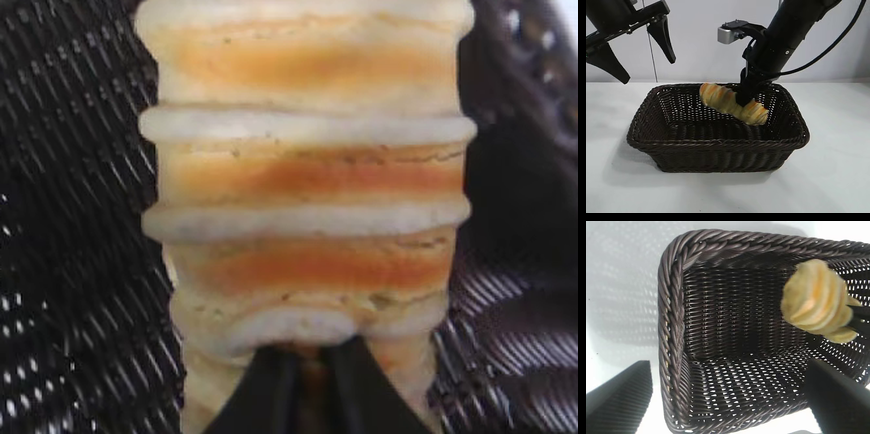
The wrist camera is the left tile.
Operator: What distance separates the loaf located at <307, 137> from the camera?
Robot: 3.9 in
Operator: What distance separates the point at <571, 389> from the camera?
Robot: 6.2 in
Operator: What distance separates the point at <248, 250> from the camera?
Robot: 4.0 in
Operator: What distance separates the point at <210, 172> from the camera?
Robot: 4.0 in
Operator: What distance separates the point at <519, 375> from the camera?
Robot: 7.2 in
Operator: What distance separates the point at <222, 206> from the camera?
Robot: 4.0 in
